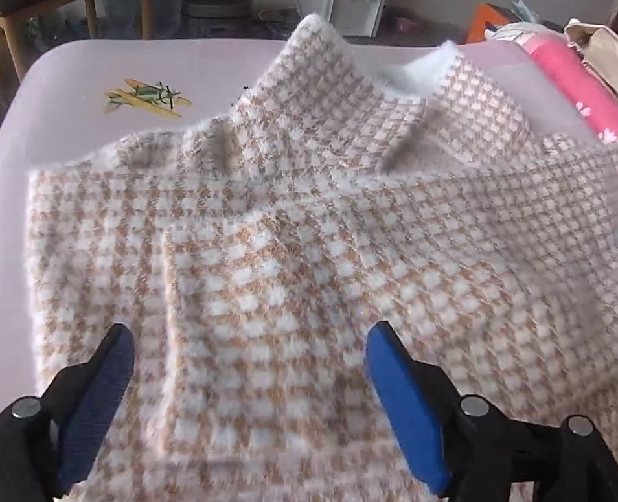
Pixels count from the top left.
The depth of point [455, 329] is 7 inches.
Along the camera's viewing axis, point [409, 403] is 3 inches out.
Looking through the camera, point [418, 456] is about 3 inches away.
